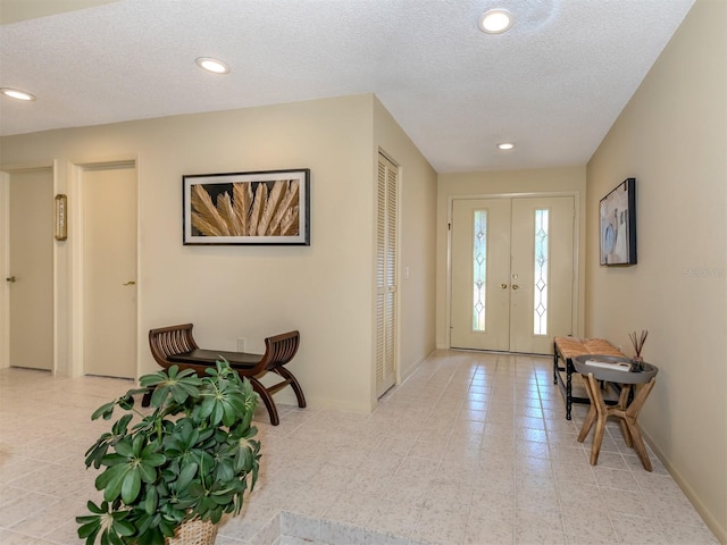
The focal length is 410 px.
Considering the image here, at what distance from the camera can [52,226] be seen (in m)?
4.14

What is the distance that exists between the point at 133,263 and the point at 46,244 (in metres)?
1.12

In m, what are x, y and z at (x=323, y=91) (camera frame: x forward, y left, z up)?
(3.01, 0.29, 1.32)

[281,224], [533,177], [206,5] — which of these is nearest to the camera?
[206,5]

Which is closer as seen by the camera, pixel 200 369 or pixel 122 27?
pixel 122 27

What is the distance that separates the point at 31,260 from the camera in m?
4.27

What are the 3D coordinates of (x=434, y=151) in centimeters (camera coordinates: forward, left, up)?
(454, -78, 133)

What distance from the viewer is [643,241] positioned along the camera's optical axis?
2688 mm

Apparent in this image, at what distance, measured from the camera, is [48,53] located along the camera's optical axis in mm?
2543

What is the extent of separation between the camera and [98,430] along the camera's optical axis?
2.70 meters

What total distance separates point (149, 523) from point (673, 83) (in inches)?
121

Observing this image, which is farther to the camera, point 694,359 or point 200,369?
point 200,369

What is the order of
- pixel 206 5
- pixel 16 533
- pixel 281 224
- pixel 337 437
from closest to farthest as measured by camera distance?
1. pixel 16 533
2. pixel 206 5
3. pixel 337 437
4. pixel 281 224

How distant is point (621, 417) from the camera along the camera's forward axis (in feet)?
7.51

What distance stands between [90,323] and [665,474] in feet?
15.4

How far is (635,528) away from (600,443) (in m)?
0.60

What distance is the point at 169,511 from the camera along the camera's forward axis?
126 cm

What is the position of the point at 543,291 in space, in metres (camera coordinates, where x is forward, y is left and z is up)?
(5.21, -2.27, -0.24)

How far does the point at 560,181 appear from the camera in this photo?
510 cm

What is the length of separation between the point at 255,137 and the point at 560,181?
3744 mm

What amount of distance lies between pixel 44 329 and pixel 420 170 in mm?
4268

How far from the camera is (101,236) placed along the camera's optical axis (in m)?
4.01

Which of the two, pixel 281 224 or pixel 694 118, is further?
pixel 281 224
